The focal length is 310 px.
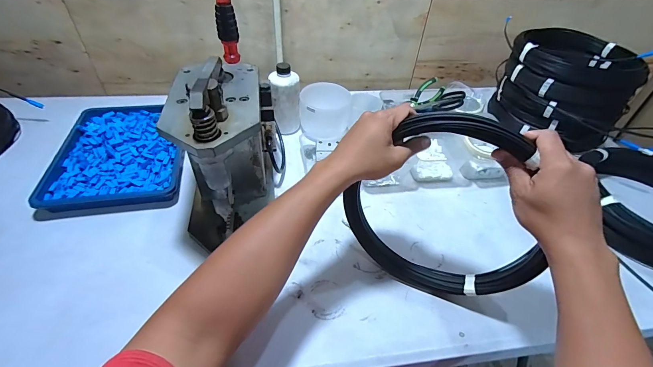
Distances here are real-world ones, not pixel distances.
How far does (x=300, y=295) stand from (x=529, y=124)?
0.692 metres

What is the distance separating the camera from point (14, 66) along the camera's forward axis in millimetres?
841

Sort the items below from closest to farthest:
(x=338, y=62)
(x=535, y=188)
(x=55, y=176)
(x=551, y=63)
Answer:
(x=535, y=188), (x=55, y=176), (x=551, y=63), (x=338, y=62)

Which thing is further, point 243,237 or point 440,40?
point 440,40

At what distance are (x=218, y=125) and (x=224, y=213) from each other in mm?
137

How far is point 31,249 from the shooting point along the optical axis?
1.690 ft

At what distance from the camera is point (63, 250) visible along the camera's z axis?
516 millimetres

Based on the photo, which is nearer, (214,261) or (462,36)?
(214,261)

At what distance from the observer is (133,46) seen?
893 millimetres

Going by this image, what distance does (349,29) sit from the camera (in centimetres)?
94.1

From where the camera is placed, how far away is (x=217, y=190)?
0.455m

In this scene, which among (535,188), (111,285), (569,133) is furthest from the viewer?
(569,133)

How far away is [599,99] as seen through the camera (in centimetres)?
70.1

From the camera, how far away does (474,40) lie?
1.037 meters

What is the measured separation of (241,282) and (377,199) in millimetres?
383

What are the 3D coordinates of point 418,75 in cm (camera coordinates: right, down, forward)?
(31.8, -37.4, 108.1)

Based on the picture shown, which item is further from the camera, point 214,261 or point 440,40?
point 440,40

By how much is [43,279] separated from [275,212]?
414 millimetres

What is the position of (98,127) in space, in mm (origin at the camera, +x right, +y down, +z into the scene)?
(-509, -125, 699)

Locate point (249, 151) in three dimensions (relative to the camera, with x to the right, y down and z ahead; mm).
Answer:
(-131, -54, 530)

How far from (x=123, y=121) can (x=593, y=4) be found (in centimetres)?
136.2

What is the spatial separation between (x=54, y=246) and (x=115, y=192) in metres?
0.126

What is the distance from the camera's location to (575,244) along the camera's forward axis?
0.301 m
